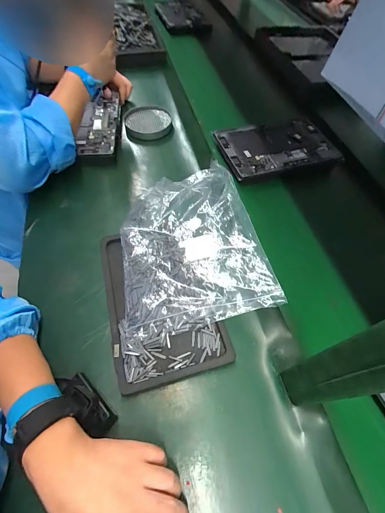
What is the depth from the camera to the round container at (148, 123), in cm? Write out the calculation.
Opposite edges: (124, 123), (172, 123)
Actual size across the line of sight ≈ 11.8 cm
Size in pixels = 172 - 124 = 48 px
Focal length ≈ 270 px
Distance = focal length · actual size / size in pixels = 270 · 11.8 / 48 = 66.4 cm
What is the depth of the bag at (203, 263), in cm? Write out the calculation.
Opposite edges: (124, 332), (282, 289)
Actual size across the line of sight ≈ 27.1 cm
Size in pixels = √((282 - 124)² + (332 - 289)²) = 164 px
Distance = focal length · actual size / size in pixels = 270 · 27.1 / 164 = 44.6 cm
